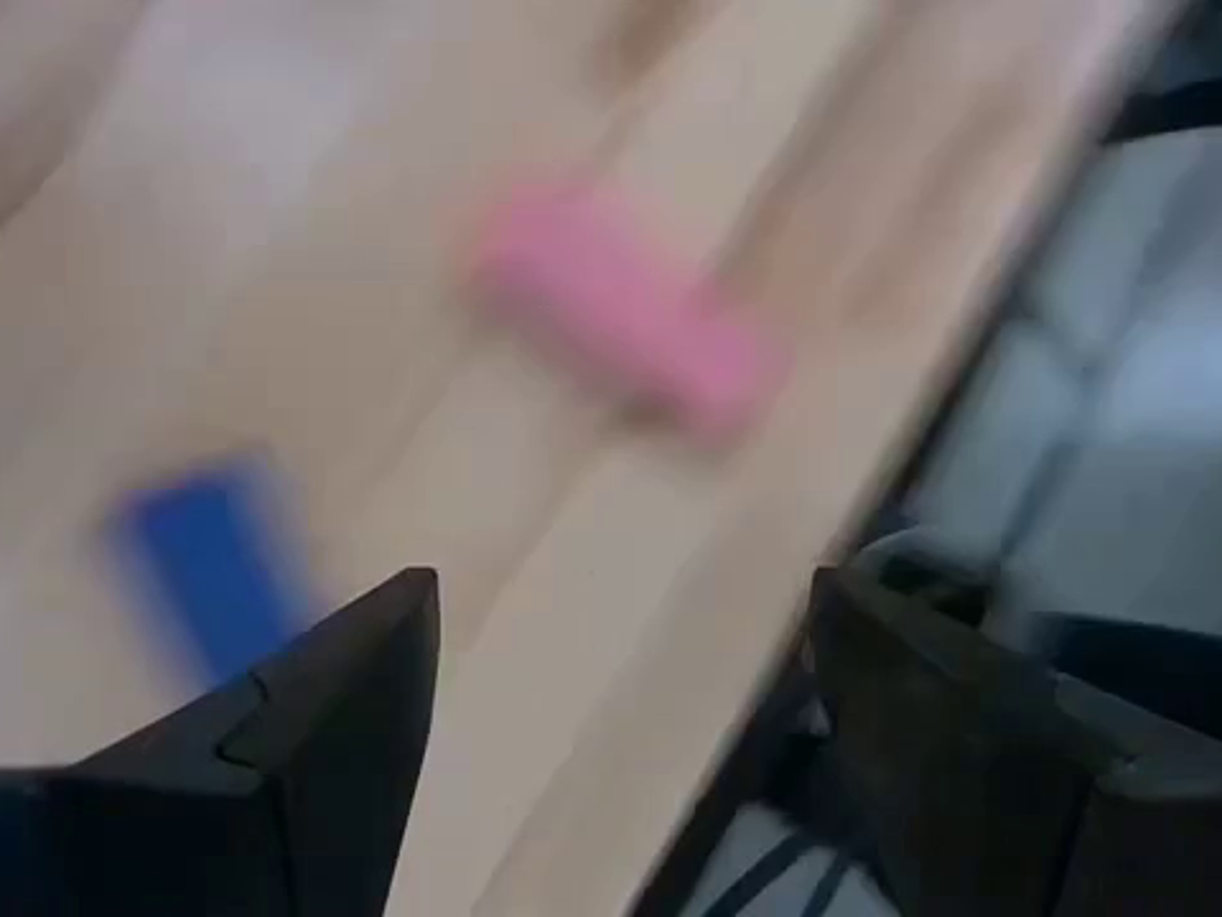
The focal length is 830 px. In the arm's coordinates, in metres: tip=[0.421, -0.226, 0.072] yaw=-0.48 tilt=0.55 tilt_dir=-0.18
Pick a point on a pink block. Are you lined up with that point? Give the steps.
Pink block: at (594, 289)
Going straight down, the gripper lands at: (414, 491)
Error right in the image ≈ 0.041 m
Error up in the image ≈ 0.043 m
Image right, in the arm's axes = (cos(yaw), sin(yaw)) = (cos(-0.48), sin(-0.48)) = (0.887, -0.462)
Image up, in the arm's axes = (-sin(yaw), cos(yaw)) = (0.462, 0.887)
Move = error right * image right + error up * image up = 0.041 * (0.887, -0.462) + 0.043 * (0.462, 0.887) = (0.056, 0.019) m
Goal = tip + move = (0.421, -0.226) + (0.056, 0.019) = (0.477, -0.207) m
Distance to move = sqrt(0.056^2 + 0.019^2) = 0.059 m
Lined up (within 0.02 m)? 0.059 >= 0.02, so no
